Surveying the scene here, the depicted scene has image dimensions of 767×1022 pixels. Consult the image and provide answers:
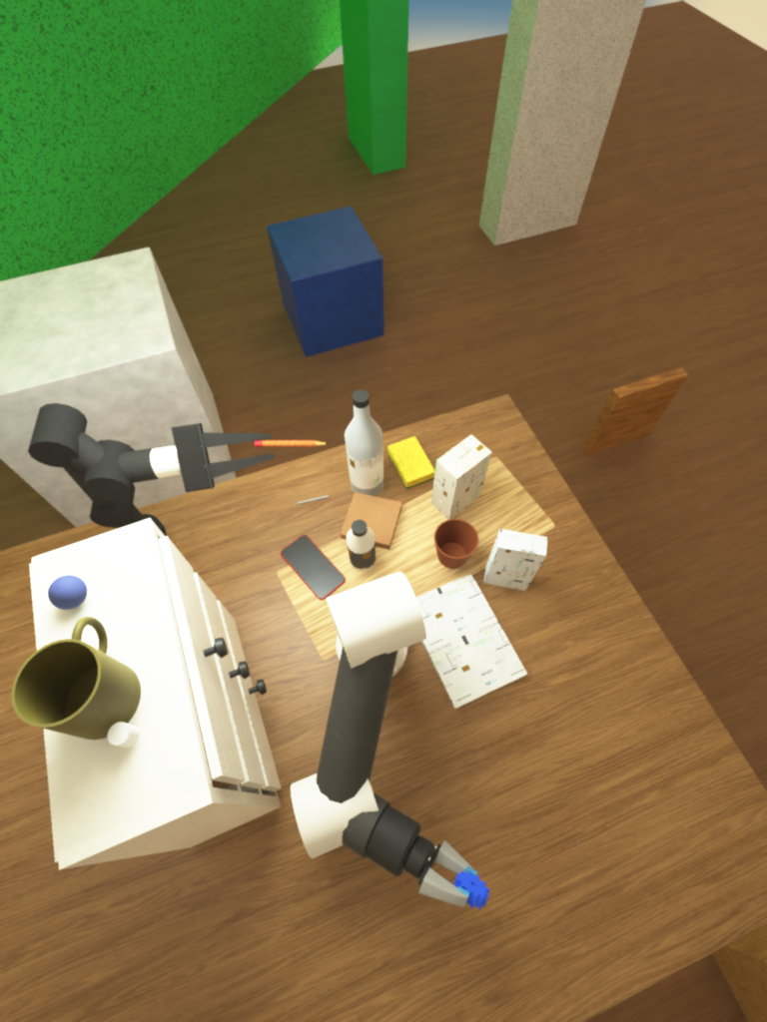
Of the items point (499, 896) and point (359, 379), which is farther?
point (359, 379)

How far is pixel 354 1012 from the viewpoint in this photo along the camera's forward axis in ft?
2.57

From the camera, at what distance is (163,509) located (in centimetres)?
121.0

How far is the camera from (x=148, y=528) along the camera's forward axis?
0.73m

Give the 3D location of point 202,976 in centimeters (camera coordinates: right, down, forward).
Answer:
(-27.3, 70.3, 80.7)

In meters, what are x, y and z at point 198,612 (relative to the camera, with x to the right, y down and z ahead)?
(-0.266, 0.146, 0.768)

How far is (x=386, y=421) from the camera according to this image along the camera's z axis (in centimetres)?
244.1

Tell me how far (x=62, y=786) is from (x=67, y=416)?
54.1 cm

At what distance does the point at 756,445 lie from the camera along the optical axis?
7.699ft

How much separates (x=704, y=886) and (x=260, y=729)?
76.1 centimetres

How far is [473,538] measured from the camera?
109.1cm

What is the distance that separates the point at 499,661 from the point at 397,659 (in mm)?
196

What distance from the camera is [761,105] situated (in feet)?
12.48

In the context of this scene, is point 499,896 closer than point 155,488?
Yes

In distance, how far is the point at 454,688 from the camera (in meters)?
1.00

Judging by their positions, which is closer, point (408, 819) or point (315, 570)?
point (408, 819)

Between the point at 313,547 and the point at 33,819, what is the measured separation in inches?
26.59

